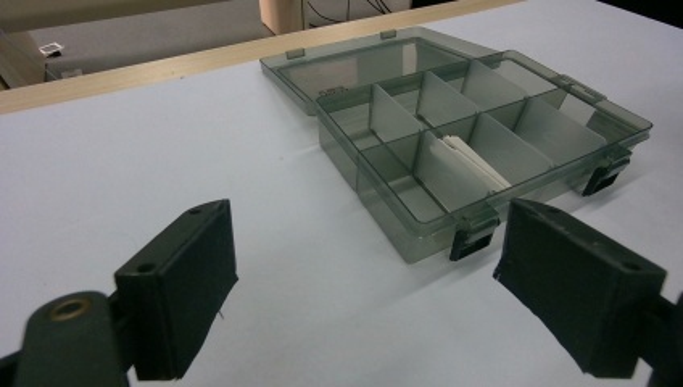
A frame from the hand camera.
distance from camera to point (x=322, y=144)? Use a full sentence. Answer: Seen from the camera, point (x=322, y=144) lies at a depth of 270 millimetres.
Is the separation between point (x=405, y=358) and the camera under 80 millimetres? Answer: Nope.
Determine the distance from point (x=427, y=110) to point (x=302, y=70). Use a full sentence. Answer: The Euclidean distance from point (x=427, y=110) to point (x=302, y=70) measures 148 millimetres.
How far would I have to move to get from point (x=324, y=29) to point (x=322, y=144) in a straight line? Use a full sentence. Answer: Taking depth into account, point (x=324, y=29) and point (x=322, y=144) are 308 millimetres apart.
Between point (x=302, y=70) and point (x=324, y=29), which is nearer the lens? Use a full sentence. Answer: Of point (x=324, y=29) and point (x=302, y=70), nearest the camera position is point (x=302, y=70).
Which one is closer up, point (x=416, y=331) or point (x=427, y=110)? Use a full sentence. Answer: Between point (x=416, y=331) and point (x=427, y=110), the one more in the foreground is point (x=416, y=331).
